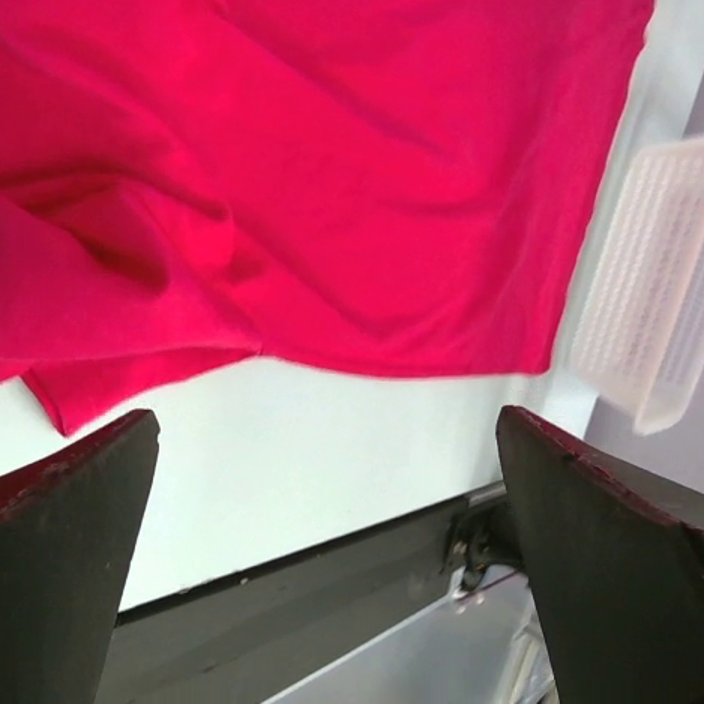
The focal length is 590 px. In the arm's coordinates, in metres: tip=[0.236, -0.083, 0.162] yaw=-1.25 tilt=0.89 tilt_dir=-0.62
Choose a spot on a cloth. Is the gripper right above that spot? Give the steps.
Cloth: pixel (135, 186)
Going straight down, the gripper lands at: (130, 320)
Offset right in the image ≈ 0.029 m
Offset up in the image ≈ 0.042 m
Image right, in the arm's axes = (cos(yaw), sin(yaw)) = (cos(-1.25), sin(-1.25)) = (0.315, -0.949)
Image up, in the arm's axes = (-sin(yaw), cos(yaw)) = (0.949, 0.315)
Move = offset right * image right + offset up * image up = 0.029 * (0.315, -0.949) + 0.042 * (0.949, 0.315) = (0.049, -0.014) m
New position = tip + move = (0.236, -0.083) + (0.049, -0.014) = (0.285, -0.097) m
Length of the move = sqrt(0.049^2 + (-0.014)^2) = 0.051 m
Lined up (within 0.02 m)? 0.051 >= 0.02, so no
